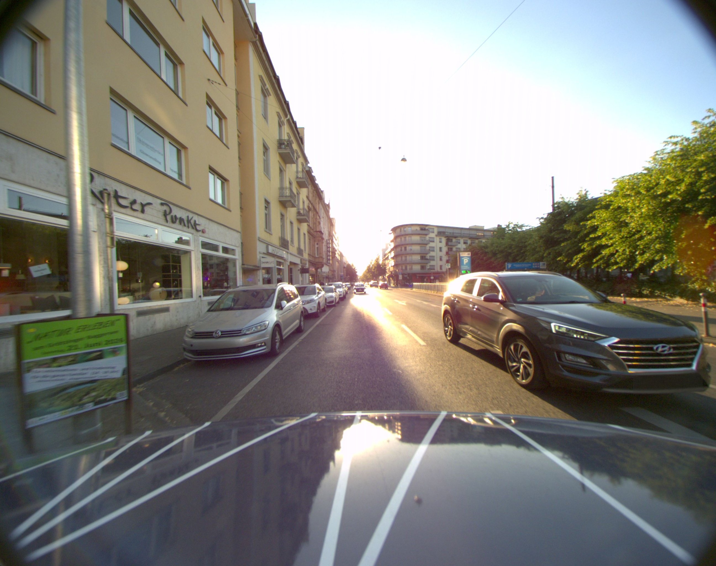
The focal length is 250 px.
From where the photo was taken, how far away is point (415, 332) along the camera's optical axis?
8169 mm

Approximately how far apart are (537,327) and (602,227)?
64.0 ft

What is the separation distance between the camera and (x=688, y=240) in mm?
11014

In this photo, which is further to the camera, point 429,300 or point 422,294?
point 422,294

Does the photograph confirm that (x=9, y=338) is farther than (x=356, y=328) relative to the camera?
No

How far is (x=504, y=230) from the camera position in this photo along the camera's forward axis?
52.6m

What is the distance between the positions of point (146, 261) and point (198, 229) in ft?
19.3

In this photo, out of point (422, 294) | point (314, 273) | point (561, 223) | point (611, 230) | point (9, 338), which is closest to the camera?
point (9, 338)

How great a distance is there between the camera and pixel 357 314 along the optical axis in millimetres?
13399

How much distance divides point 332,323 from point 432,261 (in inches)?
2756

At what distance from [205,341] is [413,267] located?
72.0 metres

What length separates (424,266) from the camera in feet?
249

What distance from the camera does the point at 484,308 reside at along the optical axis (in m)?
4.39

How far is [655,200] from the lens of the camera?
1203 centimetres

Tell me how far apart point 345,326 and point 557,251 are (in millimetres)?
21147

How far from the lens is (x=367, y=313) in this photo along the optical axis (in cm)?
1335

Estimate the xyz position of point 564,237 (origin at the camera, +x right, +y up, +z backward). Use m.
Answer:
(16.76, 3.91, -20.51)

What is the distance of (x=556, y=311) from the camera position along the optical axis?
3.90 metres

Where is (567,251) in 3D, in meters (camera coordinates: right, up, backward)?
(16.20, 2.65, -19.56)

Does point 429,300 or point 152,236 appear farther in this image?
point 429,300

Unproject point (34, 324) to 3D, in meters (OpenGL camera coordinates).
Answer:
(-6.46, -0.77, -4.99)

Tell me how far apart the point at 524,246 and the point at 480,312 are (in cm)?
3106

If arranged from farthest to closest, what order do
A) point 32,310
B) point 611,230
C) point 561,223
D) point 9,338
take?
point 561,223
point 611,230
point 32,310
point 9,338
